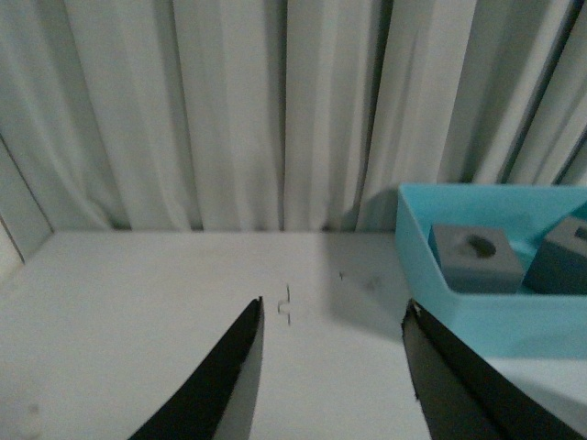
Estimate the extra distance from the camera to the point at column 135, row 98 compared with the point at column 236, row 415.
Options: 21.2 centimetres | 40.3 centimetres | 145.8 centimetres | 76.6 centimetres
40.3 centimetres
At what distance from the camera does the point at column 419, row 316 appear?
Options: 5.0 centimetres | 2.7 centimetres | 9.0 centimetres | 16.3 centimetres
9.0 centimetres
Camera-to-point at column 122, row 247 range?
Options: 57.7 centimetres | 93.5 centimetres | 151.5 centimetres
57.7 centimetres
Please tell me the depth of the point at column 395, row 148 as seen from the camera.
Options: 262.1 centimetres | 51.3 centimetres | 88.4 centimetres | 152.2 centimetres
51.3 centimetres
